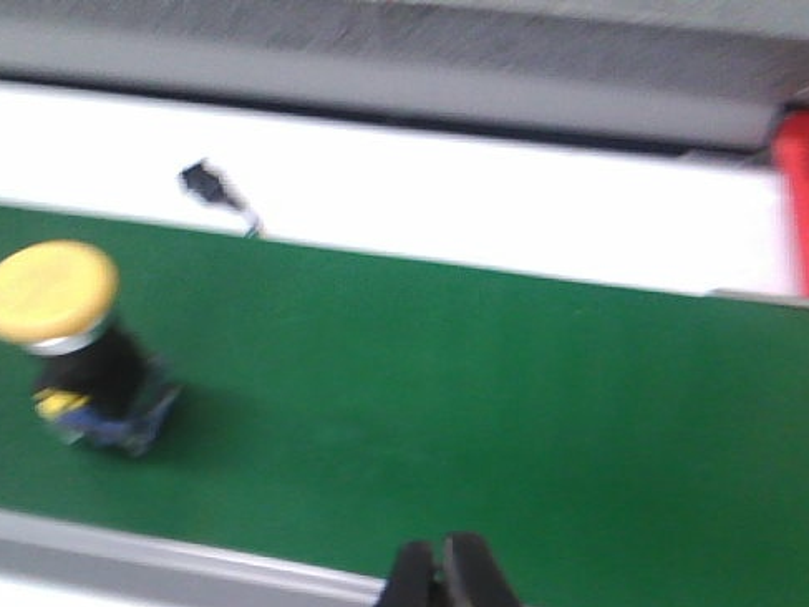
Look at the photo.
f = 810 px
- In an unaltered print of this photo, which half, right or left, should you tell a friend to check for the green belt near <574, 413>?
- right
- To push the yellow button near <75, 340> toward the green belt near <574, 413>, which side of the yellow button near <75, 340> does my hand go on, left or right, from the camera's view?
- left
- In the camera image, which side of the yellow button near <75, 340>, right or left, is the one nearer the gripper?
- right
